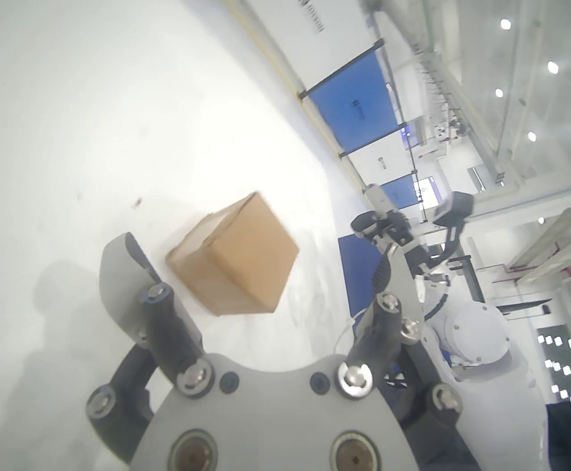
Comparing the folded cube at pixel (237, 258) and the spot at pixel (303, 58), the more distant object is the spot at pixel (303, 58).
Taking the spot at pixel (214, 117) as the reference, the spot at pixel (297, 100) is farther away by 8.7 feet.
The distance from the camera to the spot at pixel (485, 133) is 16.4 feet.
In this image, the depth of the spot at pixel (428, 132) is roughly 19.1 feet.
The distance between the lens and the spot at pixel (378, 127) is 11.2 feet.
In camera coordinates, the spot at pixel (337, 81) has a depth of 9.2 feet.
